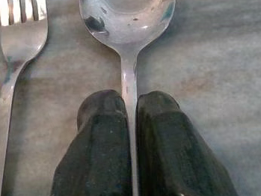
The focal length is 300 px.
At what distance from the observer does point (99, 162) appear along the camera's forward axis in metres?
0.07

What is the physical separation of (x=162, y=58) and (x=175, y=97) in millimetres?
19

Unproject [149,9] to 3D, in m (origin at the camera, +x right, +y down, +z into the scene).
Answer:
(0.007, -0.035, 0.120)

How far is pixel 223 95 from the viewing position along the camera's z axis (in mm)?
101

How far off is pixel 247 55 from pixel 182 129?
4.8cm

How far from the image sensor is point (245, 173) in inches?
3.37

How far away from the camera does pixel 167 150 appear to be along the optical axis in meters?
0.07

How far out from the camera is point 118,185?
6.1 centimetres

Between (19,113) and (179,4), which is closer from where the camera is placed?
(19,113)

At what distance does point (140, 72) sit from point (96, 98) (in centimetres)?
2.1

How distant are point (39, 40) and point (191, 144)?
0.252ft

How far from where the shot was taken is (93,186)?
6.0 cm

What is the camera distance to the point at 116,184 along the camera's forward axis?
0.202ft

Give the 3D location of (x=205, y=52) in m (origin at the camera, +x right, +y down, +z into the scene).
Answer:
(0.027, -0.016, 0.112)

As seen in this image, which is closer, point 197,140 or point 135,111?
point 197,140

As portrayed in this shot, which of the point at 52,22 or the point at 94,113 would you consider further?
the point at 52,22

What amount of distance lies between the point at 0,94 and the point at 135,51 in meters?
0.05

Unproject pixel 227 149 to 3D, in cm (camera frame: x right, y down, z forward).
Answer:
(2.7, 1.4, 9.0)

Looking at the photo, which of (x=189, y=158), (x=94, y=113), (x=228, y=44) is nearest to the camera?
(x=189, y=158)

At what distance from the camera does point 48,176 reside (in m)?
0.09

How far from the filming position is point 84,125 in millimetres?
91

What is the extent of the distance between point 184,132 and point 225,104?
1.09 inches

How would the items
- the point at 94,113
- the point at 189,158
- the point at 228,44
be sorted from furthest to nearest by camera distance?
the point at 228,44 > the point at 94,113 > the point at 189,158
